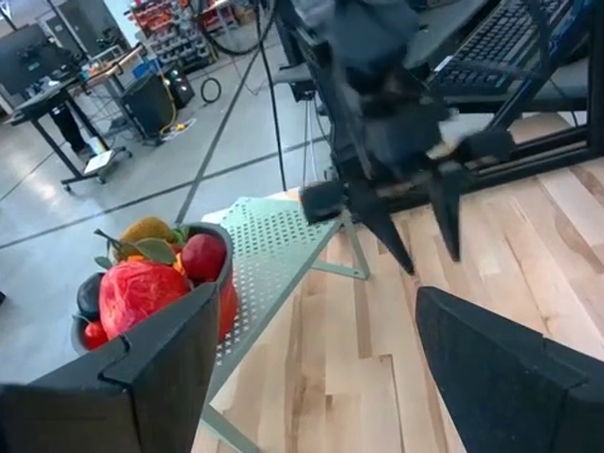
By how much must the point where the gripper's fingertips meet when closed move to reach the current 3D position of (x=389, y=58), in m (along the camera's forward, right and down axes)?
(0.193, 0.059, -0.143)

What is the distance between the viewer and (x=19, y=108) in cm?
341.3

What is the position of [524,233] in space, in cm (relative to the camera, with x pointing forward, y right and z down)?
(58.4, 31.0, 1.0)

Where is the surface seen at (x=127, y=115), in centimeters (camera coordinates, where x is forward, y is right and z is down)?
(426.4, -186.8, -119.1)

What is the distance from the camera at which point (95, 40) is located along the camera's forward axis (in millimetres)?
4525

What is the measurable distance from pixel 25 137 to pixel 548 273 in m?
6.62

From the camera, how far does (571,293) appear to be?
49.0 centimetres

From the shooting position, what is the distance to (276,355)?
1.908 feet

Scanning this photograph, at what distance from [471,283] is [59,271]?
10.550 feet

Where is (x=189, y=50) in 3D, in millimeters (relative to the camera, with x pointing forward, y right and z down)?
(5146, -1447, -2246)

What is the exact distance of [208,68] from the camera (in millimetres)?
5511

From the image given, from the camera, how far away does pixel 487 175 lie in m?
0.68

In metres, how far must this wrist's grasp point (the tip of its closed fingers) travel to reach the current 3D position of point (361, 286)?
0.52

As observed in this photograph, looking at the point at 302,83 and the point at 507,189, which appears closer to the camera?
the point at 507,189

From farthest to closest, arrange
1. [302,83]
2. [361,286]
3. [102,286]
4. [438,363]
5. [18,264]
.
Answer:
[18,264] → [302,83] → [361,286] → [102,286] → [438,363]

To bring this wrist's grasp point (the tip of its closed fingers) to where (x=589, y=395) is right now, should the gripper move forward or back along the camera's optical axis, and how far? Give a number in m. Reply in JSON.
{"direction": "back", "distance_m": 0.052}

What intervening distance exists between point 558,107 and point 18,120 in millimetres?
4044

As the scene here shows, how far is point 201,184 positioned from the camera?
3242 millimetres

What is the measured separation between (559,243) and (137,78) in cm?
484.2

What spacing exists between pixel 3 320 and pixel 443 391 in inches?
136.67

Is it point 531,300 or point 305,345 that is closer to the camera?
point 531,300

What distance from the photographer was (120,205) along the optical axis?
349.5cm

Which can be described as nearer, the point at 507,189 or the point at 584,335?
the point at 584,335

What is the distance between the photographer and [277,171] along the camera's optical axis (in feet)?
9.58

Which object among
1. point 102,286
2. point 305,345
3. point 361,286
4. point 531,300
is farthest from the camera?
point 361,286

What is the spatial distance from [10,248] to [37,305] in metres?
1.38

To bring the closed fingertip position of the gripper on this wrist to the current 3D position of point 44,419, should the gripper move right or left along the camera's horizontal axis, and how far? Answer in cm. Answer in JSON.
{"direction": "left", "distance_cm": 3.0}
